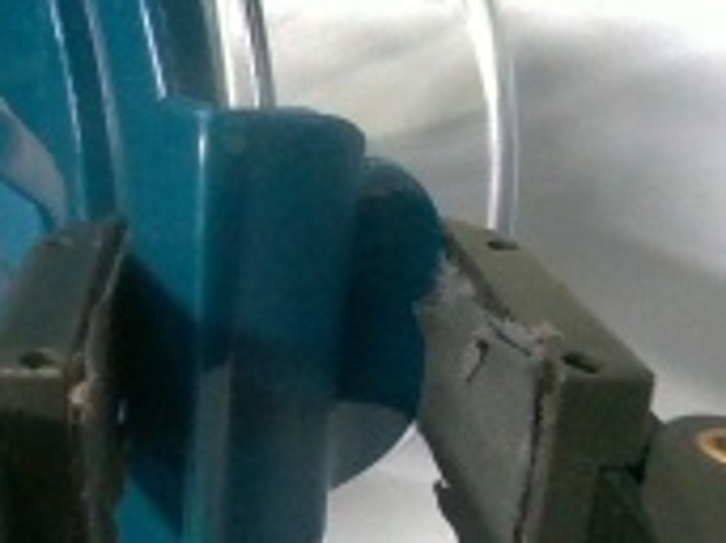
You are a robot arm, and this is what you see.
**How far is the spot at pixel <346, 506> from me, looking through this camera in millimeters?**
About 212 millimeters

**Find which of the spot at pixel <2, 400> and the spot at pixel <146, 333> lies farther from the camera.**
The spot at pixel <146, 333>

**Using depth, how far is the spot at pixel <278, 269> from the spot at pixel <146, 333> in millimeters?**
About 15 millimeters

